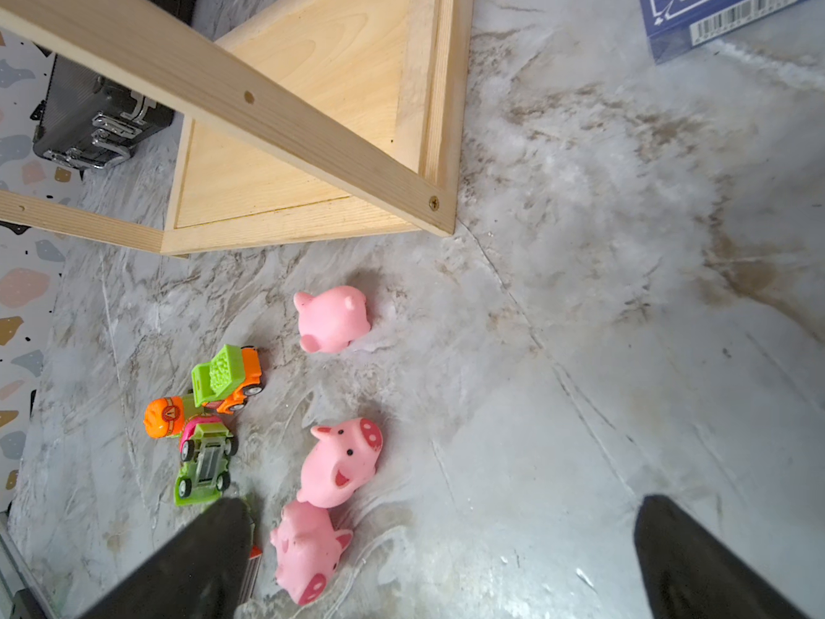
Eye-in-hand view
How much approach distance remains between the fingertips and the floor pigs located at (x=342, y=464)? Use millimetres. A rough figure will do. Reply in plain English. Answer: The floor pigs located at (x=342, y=464) lie ahead of the gripper tips, along the gripper axis, by 80 millimeters.
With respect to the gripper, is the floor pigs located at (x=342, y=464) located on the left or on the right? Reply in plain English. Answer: Relative to the end effector, the floor pigs located at (x=342, y=464) falls on the left.
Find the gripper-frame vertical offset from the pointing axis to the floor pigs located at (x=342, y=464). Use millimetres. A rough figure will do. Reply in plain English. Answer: The up/down move of the end effector in its own frame that lines it up with the floor pigs located at (x=342, y=464) is 76 millimeters down.
